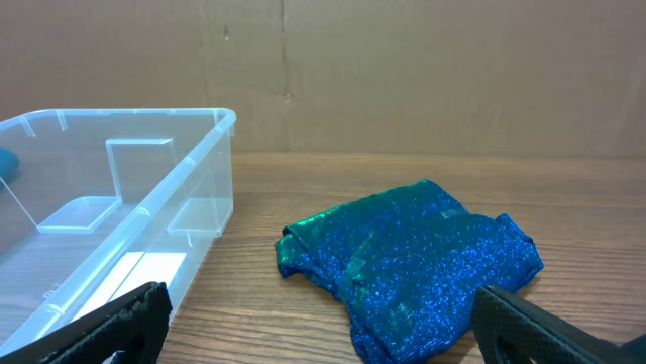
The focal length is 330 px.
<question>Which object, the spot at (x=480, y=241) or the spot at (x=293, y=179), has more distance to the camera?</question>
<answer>The spot at (x=293, y=179).</answer>
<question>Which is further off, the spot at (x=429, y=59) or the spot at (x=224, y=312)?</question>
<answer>The spot at (x=429, y=59).</answer>
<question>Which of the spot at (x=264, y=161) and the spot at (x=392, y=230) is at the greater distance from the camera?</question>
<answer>The spot at (x=264, y=161).</answer>
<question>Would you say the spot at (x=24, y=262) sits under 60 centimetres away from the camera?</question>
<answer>Yep.</answer>
